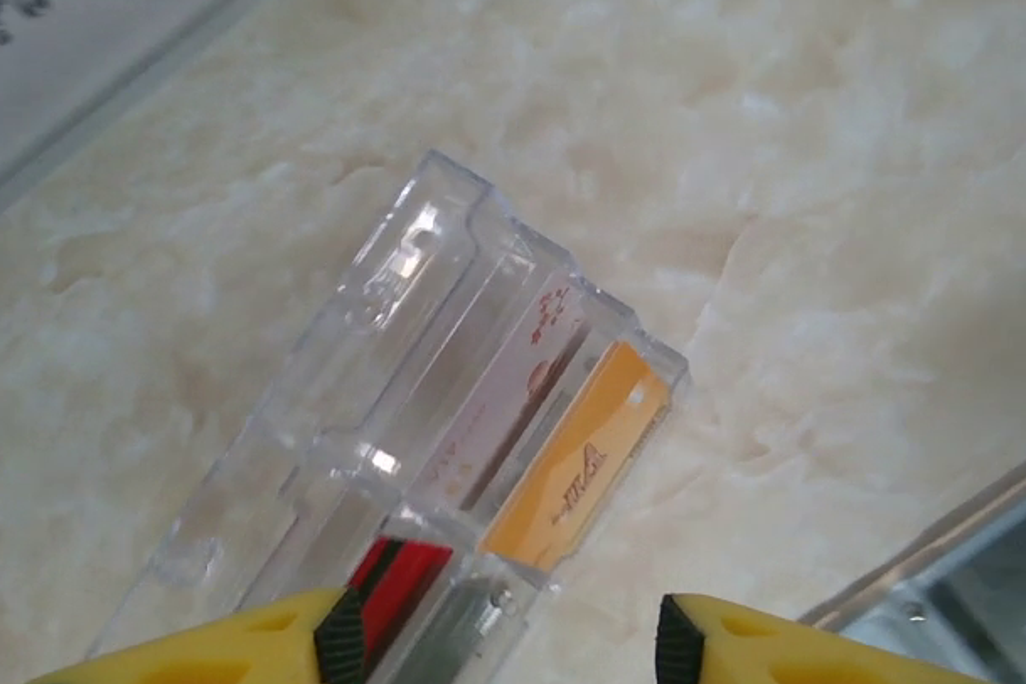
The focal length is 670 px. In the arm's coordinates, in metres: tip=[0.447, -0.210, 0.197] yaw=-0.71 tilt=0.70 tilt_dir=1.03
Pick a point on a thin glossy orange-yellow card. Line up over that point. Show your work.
Thin glossy orange-yellow card: at (543, 519)
Spot straight below the gripper: (570, 569)
Offset right in the picture ≈ -0.008 m
Offset up in the picture ≈ 0.018 m
Picture right, in the arm's axes = (cos(yaw), sin(yaw)) = (cos(-0.71), sin(-0.71)) = (0.758, -0.652)
Picture up, in the arm's axes = (-sin(yaw), cos(yaw)) = (0.652, 0.758)
Move = offset right × picture right + offset up × picture up = -0.008 × (0.758, -0.652) + 0.018 × (0.652, 0.758) = (0.006, 0.019) m
Goal = tip + move = (0.447, -0.210) + (0.006, 0.019) = (0.453, -0.191) m
Length of the move = √(0.006² + 0.019²) = 0.01992 m
Already lined up (within 0.02 m)? 0.01992 < 0.02, so yes
